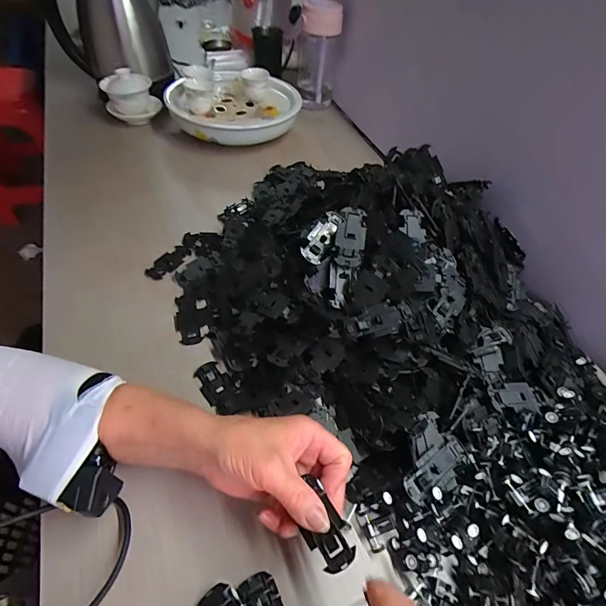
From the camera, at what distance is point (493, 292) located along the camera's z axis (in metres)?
0.415

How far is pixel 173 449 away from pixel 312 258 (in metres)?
0.222

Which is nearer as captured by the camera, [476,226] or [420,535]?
[420,535]

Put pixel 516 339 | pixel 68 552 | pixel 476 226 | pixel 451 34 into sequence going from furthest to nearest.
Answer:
pixel 451 34 > pixel 476 226 > pixel 516 339 > pixel 68 552

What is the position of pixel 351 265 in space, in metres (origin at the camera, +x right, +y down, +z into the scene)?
(0.048, -0.038, 0.369)

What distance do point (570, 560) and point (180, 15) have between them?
1.518m

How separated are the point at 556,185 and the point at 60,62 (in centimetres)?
114.5

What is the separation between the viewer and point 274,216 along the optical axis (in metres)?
0.519

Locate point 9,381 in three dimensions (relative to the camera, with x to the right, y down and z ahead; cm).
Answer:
(-24.3, 6.5, 30.5)

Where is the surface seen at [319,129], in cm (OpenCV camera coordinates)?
(3.2, -34.0, 72.3)

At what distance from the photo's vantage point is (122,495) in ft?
0.998

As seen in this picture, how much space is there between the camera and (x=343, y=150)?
0.760 metres

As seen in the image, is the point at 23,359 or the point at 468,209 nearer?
the point at 23,359

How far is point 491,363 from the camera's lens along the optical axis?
38.0cm

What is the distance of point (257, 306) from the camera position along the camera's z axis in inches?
15.40

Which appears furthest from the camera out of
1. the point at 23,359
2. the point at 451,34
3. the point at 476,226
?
the point at 451,34

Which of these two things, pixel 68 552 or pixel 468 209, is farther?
pixel 468 209

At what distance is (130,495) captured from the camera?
306mm

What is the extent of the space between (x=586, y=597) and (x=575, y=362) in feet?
0.758

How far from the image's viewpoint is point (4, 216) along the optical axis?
131.0 centimetres

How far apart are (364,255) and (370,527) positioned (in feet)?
0.815

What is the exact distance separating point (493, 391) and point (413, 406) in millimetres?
82

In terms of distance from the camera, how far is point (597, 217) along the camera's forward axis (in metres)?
0.927
